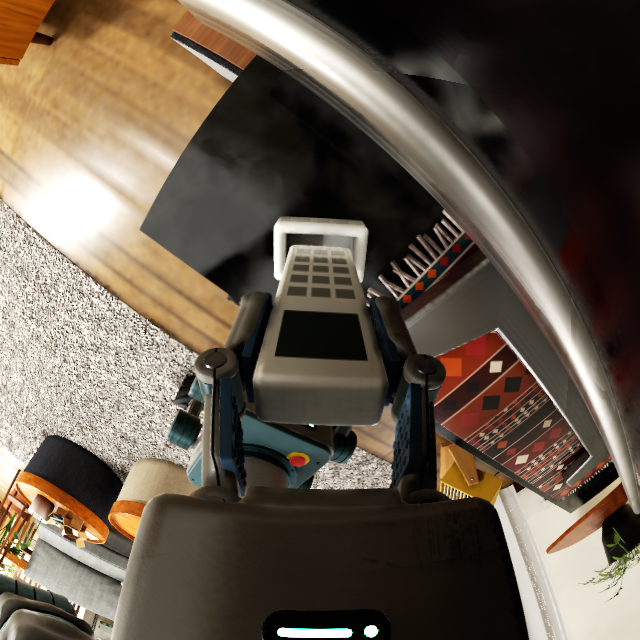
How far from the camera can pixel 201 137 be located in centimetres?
21.5

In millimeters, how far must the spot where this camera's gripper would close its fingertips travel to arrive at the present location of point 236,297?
169

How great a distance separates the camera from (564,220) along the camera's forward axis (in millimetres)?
62

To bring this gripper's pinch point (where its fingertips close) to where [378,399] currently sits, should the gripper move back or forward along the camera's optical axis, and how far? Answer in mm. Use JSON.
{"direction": "back", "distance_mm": 38}

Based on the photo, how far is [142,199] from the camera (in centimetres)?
73.1

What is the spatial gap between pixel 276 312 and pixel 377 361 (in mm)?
49

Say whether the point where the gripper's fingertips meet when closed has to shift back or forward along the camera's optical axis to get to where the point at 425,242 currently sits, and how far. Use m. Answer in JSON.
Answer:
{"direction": "forward", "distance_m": 0.120}

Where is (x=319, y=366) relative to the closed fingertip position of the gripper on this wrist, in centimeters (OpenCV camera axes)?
(0.0, 0.9, -3.5)

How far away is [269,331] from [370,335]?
0.125 ft

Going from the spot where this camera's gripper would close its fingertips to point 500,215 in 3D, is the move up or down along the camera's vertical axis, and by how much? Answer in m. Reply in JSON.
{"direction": "up", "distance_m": 0.045}

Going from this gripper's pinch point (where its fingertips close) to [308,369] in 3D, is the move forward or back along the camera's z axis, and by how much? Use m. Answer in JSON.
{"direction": "back", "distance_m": 0.037}

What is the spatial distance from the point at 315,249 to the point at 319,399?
137mm

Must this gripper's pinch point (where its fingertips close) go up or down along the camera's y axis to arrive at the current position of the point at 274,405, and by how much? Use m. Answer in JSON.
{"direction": "down", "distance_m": 0.021}

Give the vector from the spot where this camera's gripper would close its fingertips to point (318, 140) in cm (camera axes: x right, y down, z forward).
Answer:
(-0.1, -14.4, 8.4)

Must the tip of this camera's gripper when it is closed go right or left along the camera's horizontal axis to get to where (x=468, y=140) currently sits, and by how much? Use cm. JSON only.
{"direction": "right", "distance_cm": 4.2}

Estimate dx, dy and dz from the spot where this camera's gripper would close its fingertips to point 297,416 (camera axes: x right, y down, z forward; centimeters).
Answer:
(-0.7, 2.6, -3.4)

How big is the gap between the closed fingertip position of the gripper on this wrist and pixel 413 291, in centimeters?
16.7

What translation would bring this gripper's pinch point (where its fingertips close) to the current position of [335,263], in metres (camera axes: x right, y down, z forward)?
(0.009, -0.040, 0.055)

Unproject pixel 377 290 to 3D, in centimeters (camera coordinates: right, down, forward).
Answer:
(5.1, -2.6, 28.2)

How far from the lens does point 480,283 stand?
243mm
